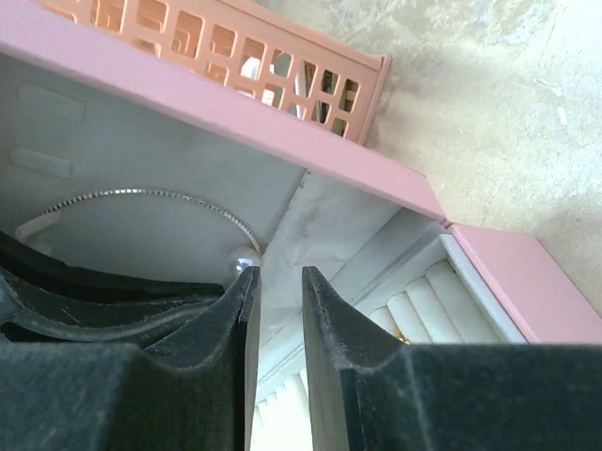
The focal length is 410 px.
What's the spatial distance between the spot at pixel (19,124) and the spot at pixel (581,162)? Use mm. Just the number.
240
Along the viewing direction, how far away is the spot at pixel (19,124)? Use mm. Just the number.
130
Which one is deeper in the image, the spot at pixel (482,214) or the spot at pixel (581,162)?
spot at pixel (482,214)
Guess how far the spot at pixel (220,387) is from the lens. Use mm. Just the number.
77
Say the depth of the spot at pixel (363,162). Use mm. Just the number.
160
Which of the two, the spot at pixel (41,258) or the spot at pixel (414,330), is further from the camera?
spot at pixel (414,330)
What's the length of the vector from the spot at pixel (41,258) to the spot at pixel (482,214)? Use mm. Just the number.
222
